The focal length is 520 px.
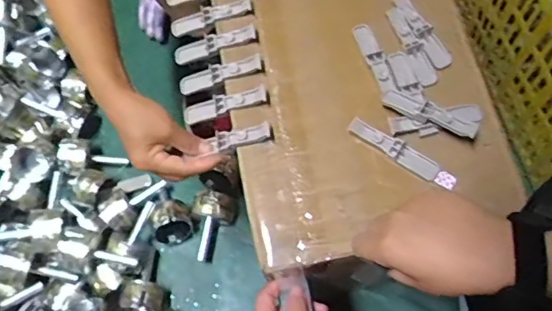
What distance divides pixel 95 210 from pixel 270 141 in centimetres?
38.3

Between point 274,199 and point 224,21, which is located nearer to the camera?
point 274,199

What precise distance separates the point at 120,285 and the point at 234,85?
371 mm

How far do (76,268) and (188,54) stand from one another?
1.156 feet

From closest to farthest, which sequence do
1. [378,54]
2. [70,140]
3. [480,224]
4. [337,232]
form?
[480,224] < [337,232] < [378,54] < [70,140]

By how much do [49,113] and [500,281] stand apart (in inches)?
29.19

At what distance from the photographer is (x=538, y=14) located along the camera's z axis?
663 millimetres

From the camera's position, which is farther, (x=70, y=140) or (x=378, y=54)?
(x=70, y=140)

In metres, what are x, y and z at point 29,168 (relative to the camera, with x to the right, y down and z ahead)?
(-0.390, 0.021, 0.823)

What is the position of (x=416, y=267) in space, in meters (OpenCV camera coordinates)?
(0.107, 0.086, 0.397)

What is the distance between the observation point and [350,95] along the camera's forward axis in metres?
0.572

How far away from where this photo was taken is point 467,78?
1.916ft

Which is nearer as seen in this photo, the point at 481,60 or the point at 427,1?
the point at 427,1

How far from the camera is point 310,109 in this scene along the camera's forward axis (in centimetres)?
57.4

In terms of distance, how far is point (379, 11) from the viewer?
60.6 centimetres

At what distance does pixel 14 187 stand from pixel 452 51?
2.184ft

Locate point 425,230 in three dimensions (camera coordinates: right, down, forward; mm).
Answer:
(111, 55, 387)

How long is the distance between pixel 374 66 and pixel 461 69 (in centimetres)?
10.0

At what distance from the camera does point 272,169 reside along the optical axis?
547 millimetres

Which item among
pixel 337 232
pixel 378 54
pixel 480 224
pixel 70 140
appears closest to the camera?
pixel 480 224

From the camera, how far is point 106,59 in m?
0.535

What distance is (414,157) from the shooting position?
1.749 ft

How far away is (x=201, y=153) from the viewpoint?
56.0 cm
